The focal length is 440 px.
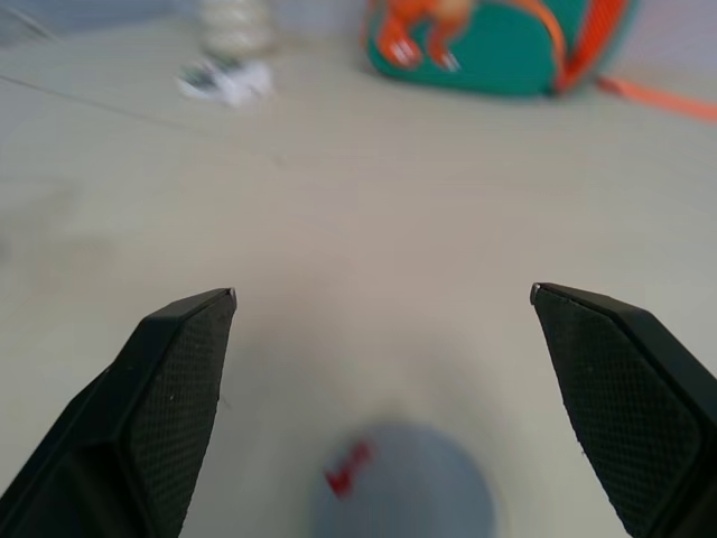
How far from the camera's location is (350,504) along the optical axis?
14.1 cm

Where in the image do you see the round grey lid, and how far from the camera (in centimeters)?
(406, 488), 14.5 centimeters

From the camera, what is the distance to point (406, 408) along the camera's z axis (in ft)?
0.543

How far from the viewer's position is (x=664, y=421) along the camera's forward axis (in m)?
0.062

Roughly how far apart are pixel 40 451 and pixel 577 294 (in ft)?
0.310

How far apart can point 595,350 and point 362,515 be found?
0.096 metres

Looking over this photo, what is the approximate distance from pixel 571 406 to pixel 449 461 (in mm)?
75

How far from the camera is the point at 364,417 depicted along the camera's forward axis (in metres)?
0.164

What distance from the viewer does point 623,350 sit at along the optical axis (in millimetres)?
70

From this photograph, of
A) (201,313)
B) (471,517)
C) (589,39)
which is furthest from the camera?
(589,39)

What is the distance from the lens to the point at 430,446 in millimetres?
154

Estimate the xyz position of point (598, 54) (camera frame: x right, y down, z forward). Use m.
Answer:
(0.232, -0.203, 0.417)

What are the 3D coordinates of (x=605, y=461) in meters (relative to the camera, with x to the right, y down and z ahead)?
(0.043, 0.033, 0.075)

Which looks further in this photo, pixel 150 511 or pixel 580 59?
pixel 580 59

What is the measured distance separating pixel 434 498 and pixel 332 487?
0.033 m

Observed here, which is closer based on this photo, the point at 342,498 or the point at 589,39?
the point at 342,498

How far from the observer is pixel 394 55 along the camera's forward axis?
453mm

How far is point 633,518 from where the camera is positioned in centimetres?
6.7
